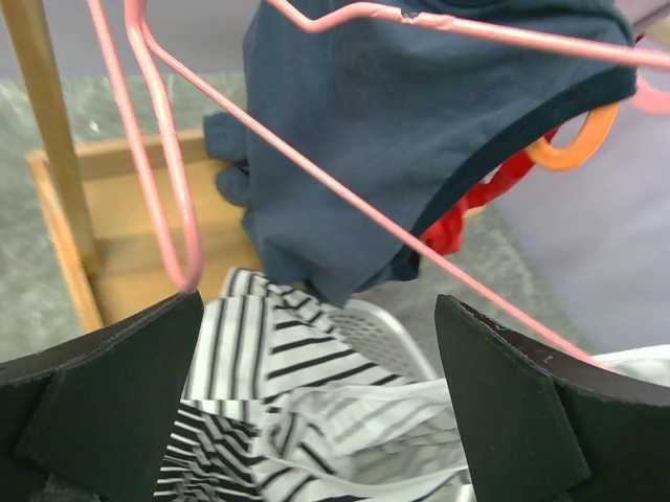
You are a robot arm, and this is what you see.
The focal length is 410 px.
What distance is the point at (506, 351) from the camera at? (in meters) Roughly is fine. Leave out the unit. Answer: 0.09
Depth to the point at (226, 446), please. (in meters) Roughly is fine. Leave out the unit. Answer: 0.32
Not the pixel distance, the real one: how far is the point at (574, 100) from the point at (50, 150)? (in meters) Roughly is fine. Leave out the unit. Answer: 0.31
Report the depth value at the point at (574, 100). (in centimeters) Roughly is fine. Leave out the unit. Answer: 20
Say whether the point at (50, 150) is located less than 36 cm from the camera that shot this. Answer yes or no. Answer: yes
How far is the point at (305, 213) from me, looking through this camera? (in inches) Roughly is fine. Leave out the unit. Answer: 15
